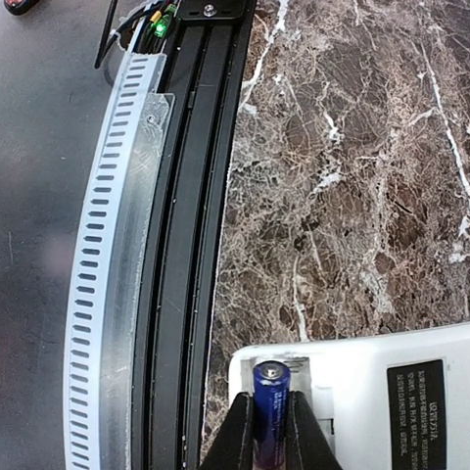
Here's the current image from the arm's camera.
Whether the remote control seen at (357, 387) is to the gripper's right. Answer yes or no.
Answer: yes
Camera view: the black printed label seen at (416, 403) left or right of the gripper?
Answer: right
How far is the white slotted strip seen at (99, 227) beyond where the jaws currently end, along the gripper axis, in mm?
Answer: 174mm
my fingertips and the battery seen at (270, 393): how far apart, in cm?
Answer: 1.7cm
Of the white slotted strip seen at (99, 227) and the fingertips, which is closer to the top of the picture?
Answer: the white slotted strip seen at (99, 227)
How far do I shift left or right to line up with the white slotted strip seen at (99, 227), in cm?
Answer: left: 14.5cm
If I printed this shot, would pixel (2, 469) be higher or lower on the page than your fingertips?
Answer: lower
